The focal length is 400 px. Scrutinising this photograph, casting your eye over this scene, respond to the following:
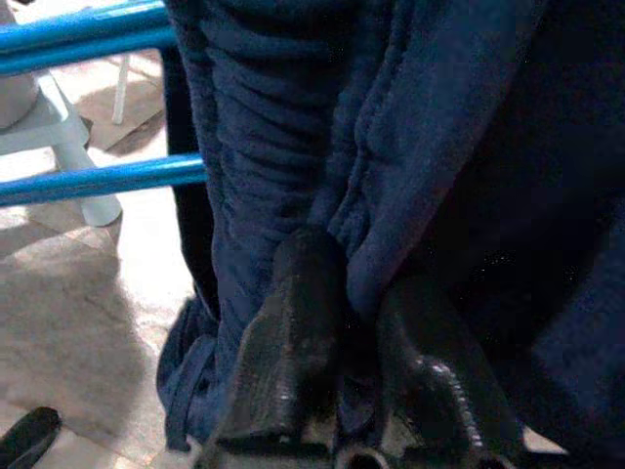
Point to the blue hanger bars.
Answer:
(88, 181)

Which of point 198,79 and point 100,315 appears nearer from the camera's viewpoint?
point 198,79

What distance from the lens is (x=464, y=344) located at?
60mm

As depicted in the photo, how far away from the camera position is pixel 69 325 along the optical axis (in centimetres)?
69.1

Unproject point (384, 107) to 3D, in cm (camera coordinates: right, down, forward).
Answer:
(1.3, -2.2, 7.2)

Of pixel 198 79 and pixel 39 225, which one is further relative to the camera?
pixel 39 225

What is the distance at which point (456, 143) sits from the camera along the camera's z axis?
0.198 feet

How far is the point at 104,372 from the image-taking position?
25.93 inches

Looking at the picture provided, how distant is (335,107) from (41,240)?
0.861 metres

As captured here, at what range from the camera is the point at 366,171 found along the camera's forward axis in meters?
0.080

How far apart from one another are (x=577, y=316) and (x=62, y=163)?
0.782 meters

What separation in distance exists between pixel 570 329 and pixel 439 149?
7.4 cm

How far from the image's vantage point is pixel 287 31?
72 mm

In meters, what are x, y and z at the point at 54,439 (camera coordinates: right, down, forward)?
(-0.394, 0.320, 0.609)

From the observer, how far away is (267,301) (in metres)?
0.068

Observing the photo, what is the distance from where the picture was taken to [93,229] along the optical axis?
0.783 meters
